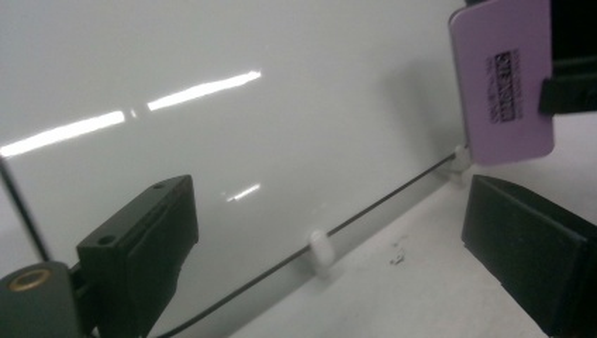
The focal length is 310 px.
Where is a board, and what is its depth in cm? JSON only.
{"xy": [213, 141], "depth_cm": 17.0}
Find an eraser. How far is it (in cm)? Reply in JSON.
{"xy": [501, 85], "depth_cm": 19.7}
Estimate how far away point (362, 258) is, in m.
0.219
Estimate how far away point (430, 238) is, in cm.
23.5
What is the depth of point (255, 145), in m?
0.181
